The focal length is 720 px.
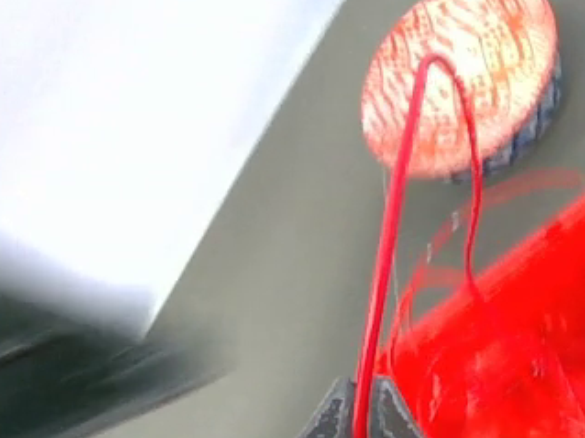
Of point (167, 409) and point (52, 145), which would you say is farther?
point (52, 145)

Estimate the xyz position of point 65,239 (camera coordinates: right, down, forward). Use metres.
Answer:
(-0.178, 0.017, 0.595)

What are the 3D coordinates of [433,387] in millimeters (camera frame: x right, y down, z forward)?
(64, 76, 315)

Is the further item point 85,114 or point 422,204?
point 85,114

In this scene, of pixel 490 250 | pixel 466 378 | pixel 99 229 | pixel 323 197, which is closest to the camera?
pixel 466 378

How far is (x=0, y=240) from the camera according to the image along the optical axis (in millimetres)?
569

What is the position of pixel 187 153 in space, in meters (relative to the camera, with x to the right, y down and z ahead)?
(-0.086, -0.054, 0.626)

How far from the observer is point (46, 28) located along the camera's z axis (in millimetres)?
534

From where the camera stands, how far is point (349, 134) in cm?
49.6

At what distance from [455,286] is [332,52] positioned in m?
0.233

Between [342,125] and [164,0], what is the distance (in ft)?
0.571

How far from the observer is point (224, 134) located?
60.1cm

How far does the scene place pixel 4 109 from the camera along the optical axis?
1.764 feet

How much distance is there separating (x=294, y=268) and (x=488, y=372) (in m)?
0.189

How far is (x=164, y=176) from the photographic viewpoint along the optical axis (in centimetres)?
62.2

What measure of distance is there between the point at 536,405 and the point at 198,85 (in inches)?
15.53

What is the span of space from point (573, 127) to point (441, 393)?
164mm

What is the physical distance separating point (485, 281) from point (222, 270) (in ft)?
0.915

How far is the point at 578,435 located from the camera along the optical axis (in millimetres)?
306

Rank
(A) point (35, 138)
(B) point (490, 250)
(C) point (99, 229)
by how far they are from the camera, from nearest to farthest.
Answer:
(B) point (490, 250), (A) point (35, 138), (C) point (99, 229)

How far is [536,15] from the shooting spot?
1.200 ft

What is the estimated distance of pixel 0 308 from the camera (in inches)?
6.36

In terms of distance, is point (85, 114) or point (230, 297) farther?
point (85, 114)
